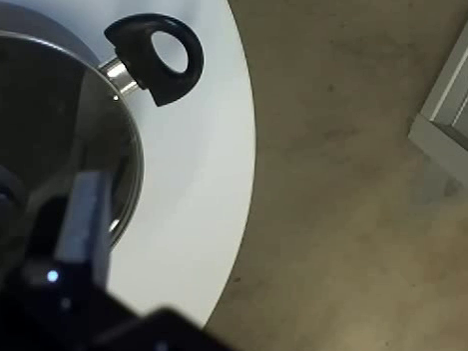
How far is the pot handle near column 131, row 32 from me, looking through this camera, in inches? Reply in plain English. In this image, the depth of the pot handle near column 131, row 32 is roughly 21.0 inches.
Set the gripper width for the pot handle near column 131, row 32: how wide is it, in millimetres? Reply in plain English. A gripper closing on the pot handle near column 131, row 32 needs an opening of about 57 millimetres.
